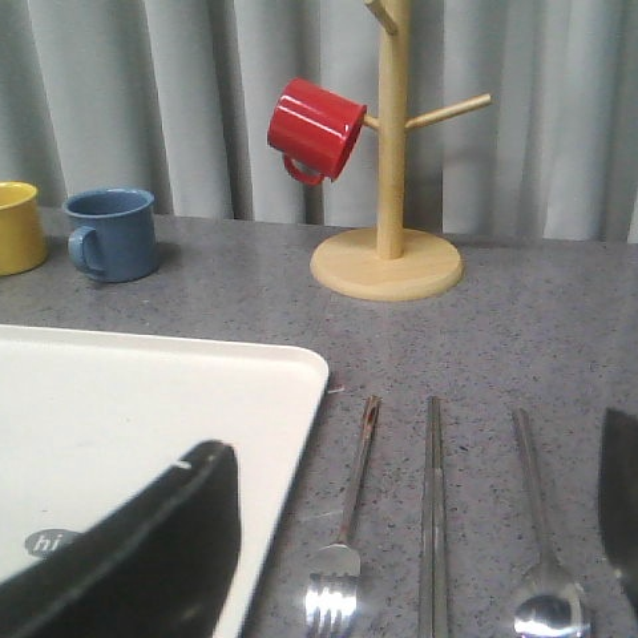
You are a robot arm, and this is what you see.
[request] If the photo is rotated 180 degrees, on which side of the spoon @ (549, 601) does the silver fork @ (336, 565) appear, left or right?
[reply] right
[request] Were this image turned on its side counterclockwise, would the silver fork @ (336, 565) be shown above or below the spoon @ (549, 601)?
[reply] below
